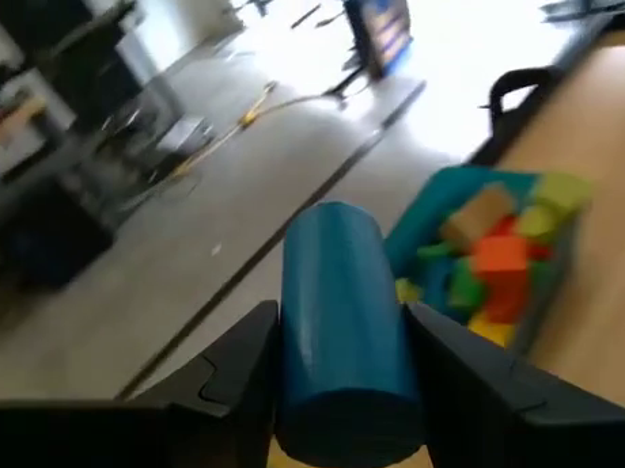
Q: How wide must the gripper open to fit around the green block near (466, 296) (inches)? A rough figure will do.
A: The green block near (466, 296) is roughly 1 in across.
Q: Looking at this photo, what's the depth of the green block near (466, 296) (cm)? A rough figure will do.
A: The camera sees the green block near (466, 296) at a depth of 32 cm.
